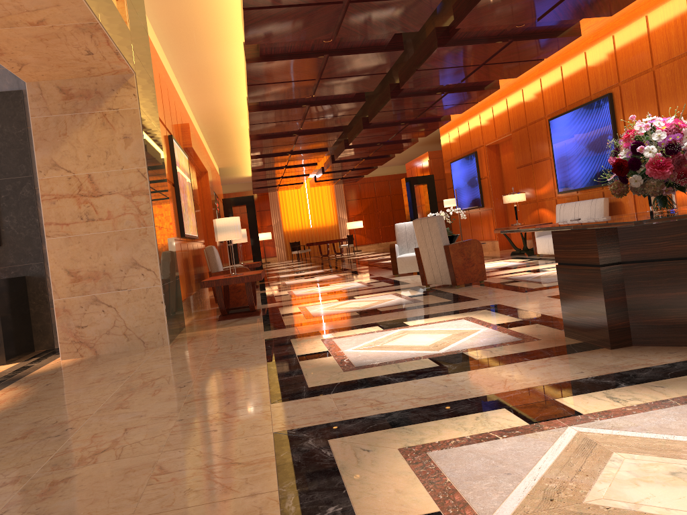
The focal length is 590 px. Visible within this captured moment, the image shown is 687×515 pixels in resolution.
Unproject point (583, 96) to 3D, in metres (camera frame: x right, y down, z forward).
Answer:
(4.15, -2.37, 10.30)

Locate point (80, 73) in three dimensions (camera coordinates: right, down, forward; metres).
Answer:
(-2.54, -1.55, 5.74)

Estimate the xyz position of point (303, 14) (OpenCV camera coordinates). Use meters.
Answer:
(-0.43, -2.37, 6.41)

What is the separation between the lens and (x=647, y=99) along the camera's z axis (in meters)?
8.70

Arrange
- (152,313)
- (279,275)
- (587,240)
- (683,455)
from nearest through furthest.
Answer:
1. (683,455)
2. (587,240)
3. (152,313)
4. (279,275)

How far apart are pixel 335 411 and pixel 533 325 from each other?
2155 mm

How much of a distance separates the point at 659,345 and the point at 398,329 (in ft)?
7.09

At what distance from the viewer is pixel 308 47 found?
784cm

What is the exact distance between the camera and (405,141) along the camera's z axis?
17077 millimetres

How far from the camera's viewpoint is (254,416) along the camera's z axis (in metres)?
3.02

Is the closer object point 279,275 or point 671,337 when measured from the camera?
point 671,337

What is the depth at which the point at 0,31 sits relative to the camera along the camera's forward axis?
453cm

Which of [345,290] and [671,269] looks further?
[345,290]

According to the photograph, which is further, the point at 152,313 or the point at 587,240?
the point at 152,313

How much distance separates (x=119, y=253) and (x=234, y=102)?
8214 millimetres

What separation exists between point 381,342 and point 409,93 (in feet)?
24.6

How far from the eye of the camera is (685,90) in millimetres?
7926

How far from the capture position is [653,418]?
7.56ft

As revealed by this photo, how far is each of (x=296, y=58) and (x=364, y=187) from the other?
23.1 meters

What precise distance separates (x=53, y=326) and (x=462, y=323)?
4691 millimetres

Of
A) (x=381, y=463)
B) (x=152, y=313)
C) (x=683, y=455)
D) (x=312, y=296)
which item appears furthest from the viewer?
(x=312, y=296)

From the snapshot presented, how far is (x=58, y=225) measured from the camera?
581cm

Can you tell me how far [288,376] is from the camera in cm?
384
